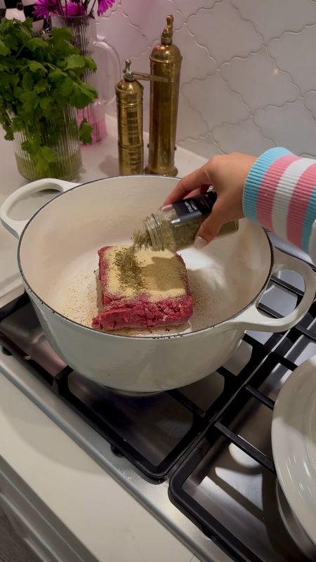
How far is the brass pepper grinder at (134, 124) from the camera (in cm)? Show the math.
Endpoints: (148, 74), (120, 175)
Physical size ≈ 18.1 cm
Size in the image = √((148 − 120)² + (175 − 74)²) = 105 px
Focal length ≈ 450 px
Depth = focal length × physical size / size in the image = 450 × 18.1 / 105 = 77.6 cm
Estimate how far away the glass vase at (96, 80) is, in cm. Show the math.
Endpoints: (61, 16), (95, 143)
Physical size ≈ 26.0 cm
Size in the image = √((95 − 61)² + (143 − 16)²) = 131 px
Depth = focal length × physical size / size in the image = 450 × 26.0 / 131 = 89.3 cm
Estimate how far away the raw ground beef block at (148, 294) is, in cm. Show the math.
Endpoints: (96, 288), (189, 289)
Physical size ≈ 12.3 cm
Size in the image = √((189 − 96)² + (289 − 288)²) = 93 px
Depth = focal length × physical size / size in the image = 450 × 12.3 / 93 = 59.5 cm
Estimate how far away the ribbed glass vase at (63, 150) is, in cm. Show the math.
Endpoints: (70, 107), (70, 180)
Physical size ≈ 13.5 cm
Size in the image = 180 − 107 = 73 px
Depth = focal length × physical size / size in the image = 450 × 13.5 / 73 = 83.2 cm
